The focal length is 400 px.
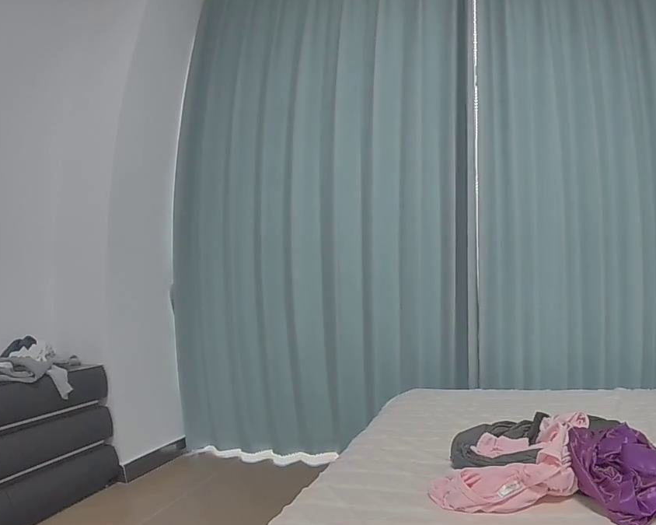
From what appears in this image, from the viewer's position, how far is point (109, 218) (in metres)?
1.899

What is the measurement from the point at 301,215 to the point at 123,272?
2.917 ft

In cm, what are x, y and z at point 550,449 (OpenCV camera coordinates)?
(33.9, 29.3, 51.9)

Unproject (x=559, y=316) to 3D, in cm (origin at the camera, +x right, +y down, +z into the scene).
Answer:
(102.0, 22.0, 158.8)

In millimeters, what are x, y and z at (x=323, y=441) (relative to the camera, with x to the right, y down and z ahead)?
(-57, 873, 1920)

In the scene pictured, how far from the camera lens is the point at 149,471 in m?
1.900

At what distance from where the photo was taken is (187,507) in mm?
1482

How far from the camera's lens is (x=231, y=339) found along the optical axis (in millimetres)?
2128

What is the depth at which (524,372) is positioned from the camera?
1.609 metres

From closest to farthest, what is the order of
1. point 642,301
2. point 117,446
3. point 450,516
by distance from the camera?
point 450,516, point 642,301, point 117,446

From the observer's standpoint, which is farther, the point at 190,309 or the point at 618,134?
the point at 190,309

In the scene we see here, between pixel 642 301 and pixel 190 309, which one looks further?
pixel 190 309

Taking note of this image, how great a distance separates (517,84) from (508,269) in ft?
3.035

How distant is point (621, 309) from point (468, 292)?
73.2 cm

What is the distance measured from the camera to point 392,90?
1982mm

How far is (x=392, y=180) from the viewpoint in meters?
1.926

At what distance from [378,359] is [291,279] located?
0.576 metres

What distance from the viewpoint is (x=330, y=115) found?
207.9cm

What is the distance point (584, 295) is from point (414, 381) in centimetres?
89.4

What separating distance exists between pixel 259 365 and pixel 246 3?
2.086m

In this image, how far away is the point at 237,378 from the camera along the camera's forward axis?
6.888ft

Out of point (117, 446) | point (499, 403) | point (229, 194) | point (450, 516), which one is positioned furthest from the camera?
point (229, 194)

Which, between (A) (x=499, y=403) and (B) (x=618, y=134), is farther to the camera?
(B) (x=618, y=134)
